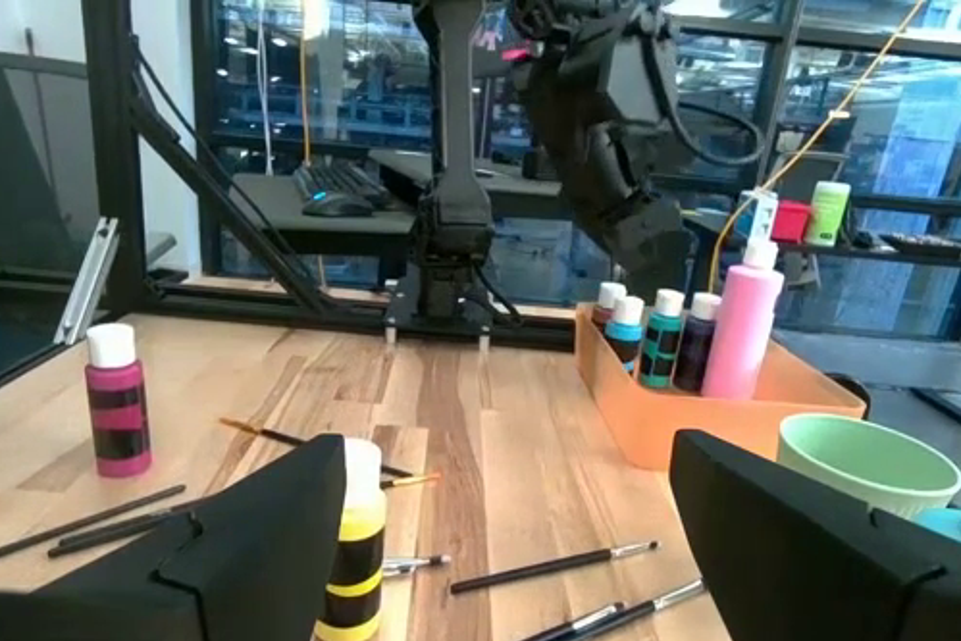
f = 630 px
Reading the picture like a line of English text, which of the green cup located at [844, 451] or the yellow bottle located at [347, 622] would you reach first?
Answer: the yellow bottle
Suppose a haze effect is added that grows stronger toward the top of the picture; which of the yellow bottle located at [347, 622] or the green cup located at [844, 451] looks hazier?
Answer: the green cup
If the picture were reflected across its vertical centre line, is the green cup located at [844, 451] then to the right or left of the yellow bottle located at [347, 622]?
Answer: left
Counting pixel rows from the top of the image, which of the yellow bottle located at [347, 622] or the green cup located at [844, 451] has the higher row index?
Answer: the yellow bottle
